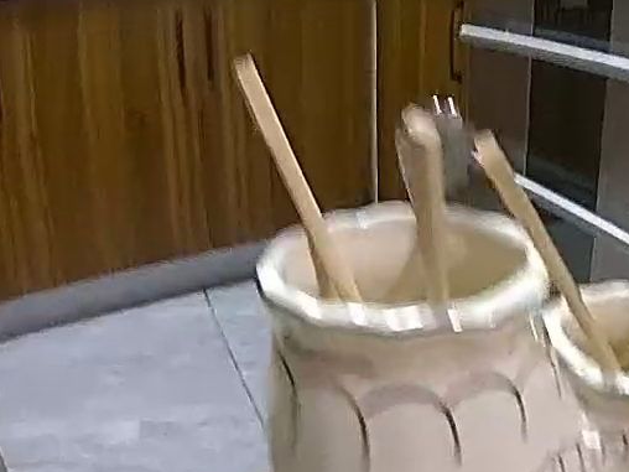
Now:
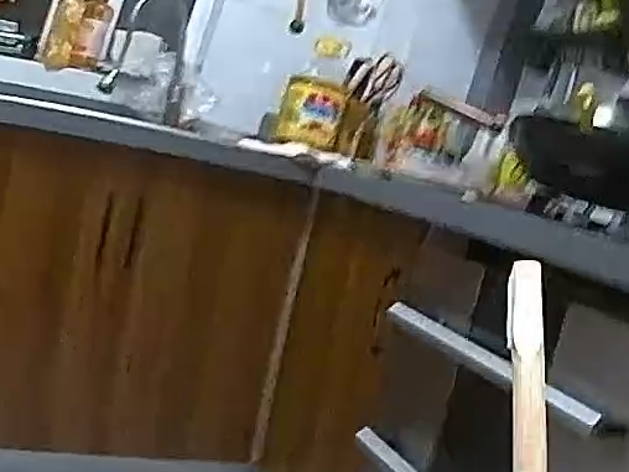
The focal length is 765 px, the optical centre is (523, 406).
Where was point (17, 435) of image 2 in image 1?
[145, 253]
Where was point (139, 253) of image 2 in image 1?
[218, 57]
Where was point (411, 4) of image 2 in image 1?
out of view
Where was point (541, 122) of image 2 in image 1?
out of view
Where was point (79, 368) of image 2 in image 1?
[189, 175]
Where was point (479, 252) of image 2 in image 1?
out of view
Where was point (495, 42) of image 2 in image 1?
out of view
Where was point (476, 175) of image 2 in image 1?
out of view
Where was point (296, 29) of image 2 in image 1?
out of view
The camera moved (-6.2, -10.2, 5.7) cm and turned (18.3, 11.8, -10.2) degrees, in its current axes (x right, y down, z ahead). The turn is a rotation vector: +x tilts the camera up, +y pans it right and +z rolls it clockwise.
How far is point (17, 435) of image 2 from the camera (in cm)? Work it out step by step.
In image 1: (145, 253)
Lens distortion: too large to triangulate
Depth ≈ 131.3 cm
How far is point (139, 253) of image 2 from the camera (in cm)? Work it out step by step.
In image 1: (218, 57)
Lens distortion: too large to triangulate
Depth ≈ 135.2 cm
